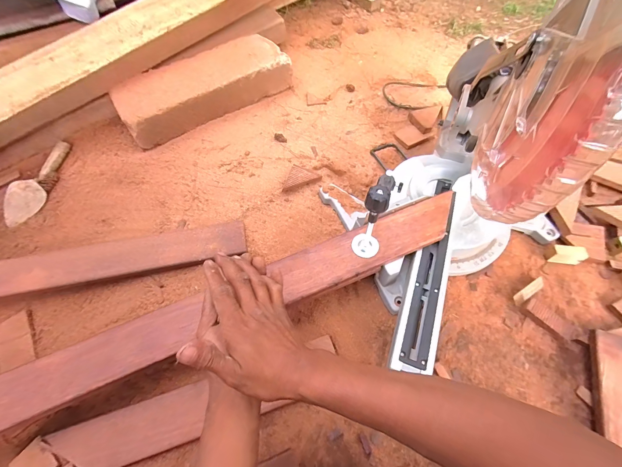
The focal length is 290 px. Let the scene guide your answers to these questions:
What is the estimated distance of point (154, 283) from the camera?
0.649m

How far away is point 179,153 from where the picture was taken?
817 mm

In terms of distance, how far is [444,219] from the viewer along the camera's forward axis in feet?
1.908

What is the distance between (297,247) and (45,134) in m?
0.786

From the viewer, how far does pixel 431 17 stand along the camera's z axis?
1122 millimetres

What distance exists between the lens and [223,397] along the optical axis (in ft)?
1.018

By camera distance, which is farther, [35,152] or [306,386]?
[35,152]

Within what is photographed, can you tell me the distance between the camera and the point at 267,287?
359 mm

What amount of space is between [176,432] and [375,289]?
0.447 meters

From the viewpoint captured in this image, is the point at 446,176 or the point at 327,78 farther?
the point at 327,78

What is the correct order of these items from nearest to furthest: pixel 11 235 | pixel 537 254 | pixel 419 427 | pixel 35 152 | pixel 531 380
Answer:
pixel 419 427
pixel 531 380
pixel 537 254
pixel 11 235
pixel 35 152

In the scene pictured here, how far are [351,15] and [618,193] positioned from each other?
1.062m

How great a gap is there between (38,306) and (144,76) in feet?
2.127

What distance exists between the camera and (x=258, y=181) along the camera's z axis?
2.474 ft

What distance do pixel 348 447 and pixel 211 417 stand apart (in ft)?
0.986

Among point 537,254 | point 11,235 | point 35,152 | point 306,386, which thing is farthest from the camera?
point 35,152

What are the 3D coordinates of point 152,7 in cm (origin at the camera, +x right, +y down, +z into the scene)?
(-42.4, -60.5, 76.9)

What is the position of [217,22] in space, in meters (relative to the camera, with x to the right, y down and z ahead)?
(-0.270, -0.611, 0.833)

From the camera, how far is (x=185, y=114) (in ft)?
2.628

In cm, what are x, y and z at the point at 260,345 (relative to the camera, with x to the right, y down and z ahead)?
(-5.2, 11.7, 30.0)

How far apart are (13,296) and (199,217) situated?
0.447 meters

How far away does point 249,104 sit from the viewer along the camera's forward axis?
0.884 metres

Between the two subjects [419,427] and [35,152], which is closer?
[419,427]
